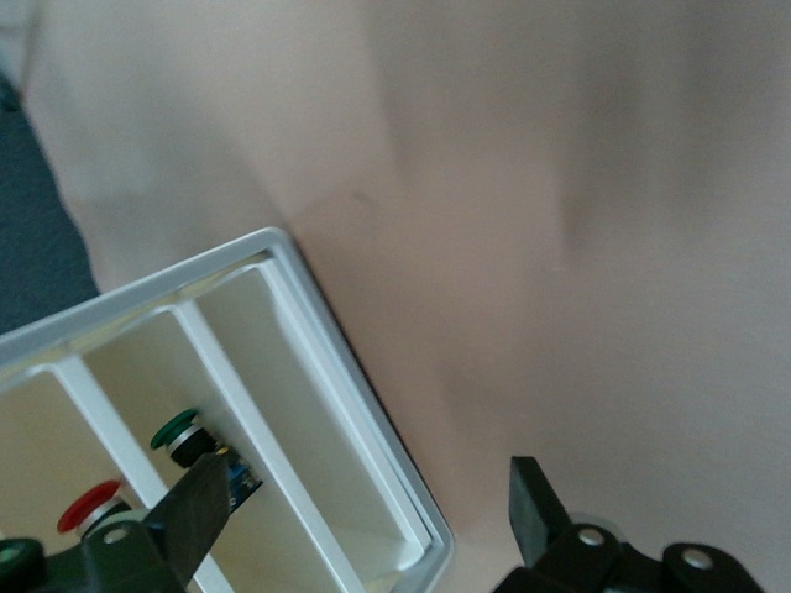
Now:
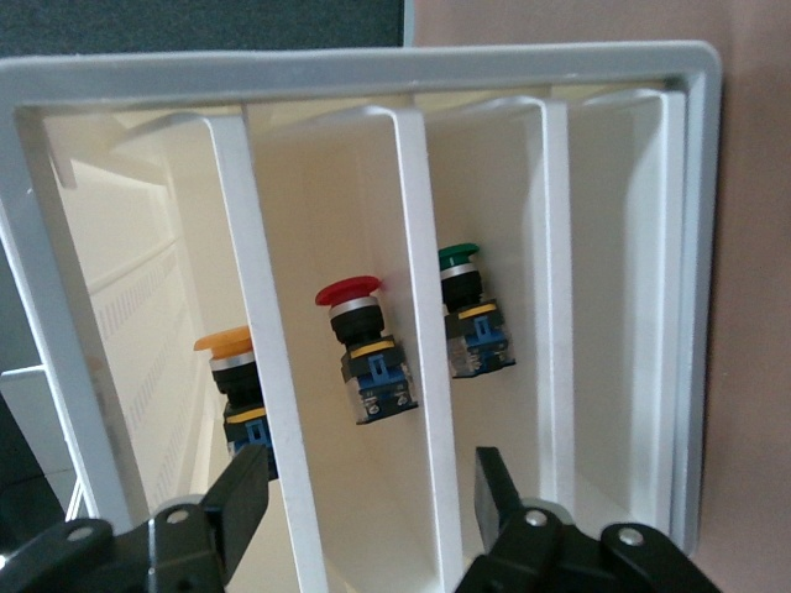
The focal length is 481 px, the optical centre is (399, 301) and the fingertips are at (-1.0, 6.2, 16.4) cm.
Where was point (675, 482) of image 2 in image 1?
[415, 507]
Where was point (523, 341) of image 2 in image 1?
[258, 464]
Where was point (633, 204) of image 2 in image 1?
[284, 330]
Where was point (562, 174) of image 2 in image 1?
[210, 342]
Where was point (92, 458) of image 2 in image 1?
out of view
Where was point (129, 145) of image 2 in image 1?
out of view
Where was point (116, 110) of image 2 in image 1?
out of view
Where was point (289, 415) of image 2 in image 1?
out of view
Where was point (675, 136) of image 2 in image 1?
[281, 283]
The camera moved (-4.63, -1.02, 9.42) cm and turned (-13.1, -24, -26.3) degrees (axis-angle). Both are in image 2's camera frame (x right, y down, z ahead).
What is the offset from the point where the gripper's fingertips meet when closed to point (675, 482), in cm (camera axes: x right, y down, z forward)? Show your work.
In image 1: (415, 507)
Lens distortion: small
With the camera's turn undone = (415, 507) rotated by (13.1, 24, 26.3) degrees = (544, 430)
Parallax in x = 544 − 675 = -131 px
Pixels from centre = 544 − 399 = 145 px
Depth = (focal length × move right − pixels from centre × move ahead) / parallax = (481 × (-4.63) − 145 × 9.42) / (-131) = (-2227.03 − 1365.9) / (-131) = -3592.93 / (-131) = 27.4 cm
Right of the camera ≈ 15.9 cm
Down from the camera ≈ 10.5 cm
From the fingertips = (right, down, depth) − fingertips = (15.9, 10.5, 27.4) − (-1.0, 6.2, 16.4) = (16.9, 4.3, 11.0) cm
Would the fingertips close on that exact spot? no
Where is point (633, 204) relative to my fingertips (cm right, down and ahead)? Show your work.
In image 1: (284, 330)
Lens distortion: small
With the camera's turn undone = (284, 330) rotated by (13.1, 24, 26.3) degrees = (507, 214)
Parallax in x = 507 − 633 = -126 px
Pixels from centre = 507 − 399 = 108 px
Depth = (focal length × move right − pixels from centre × move ahead) / parallax = (481 × (-4.63) − 108 × 9.42) / (-126) = (-2227.03 − 1017.36) / (-126) = -3244.39 / (-126) = 25.7 cm
Right of the camera ≈ 12.7 cm
Down from the camera ≈ -5.3 cm
From the fingertips = (right, down, depth) − fingertips = (12.7, -5.3, 25.7) − (-1.0, 6.2, 16.4) = (13.7, -11.5, 9.3) cm
Would the fingertips close on that exact spot? no
